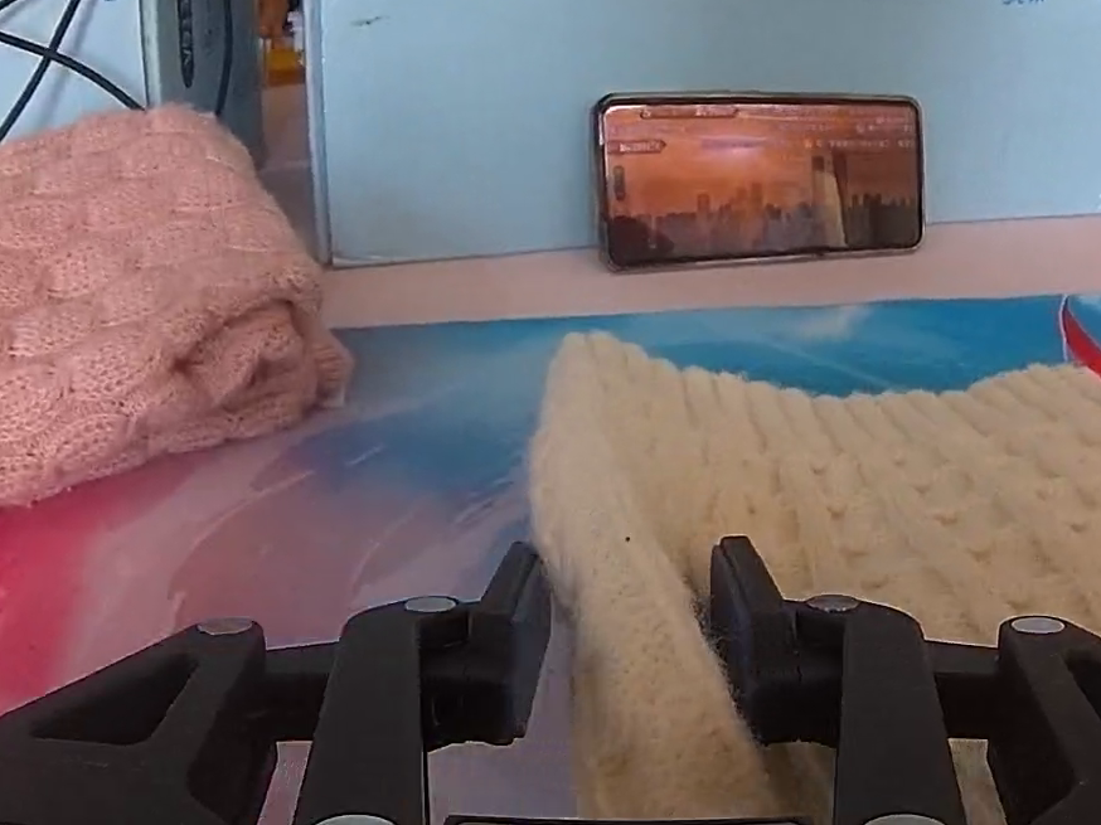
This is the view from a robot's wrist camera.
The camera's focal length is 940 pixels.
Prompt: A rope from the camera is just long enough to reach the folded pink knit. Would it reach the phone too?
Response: No.

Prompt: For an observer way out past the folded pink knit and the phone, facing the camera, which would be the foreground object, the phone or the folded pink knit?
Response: The phone.

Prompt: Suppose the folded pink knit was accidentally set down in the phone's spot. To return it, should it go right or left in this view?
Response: Left.

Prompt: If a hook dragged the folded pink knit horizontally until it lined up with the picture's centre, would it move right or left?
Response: Right.

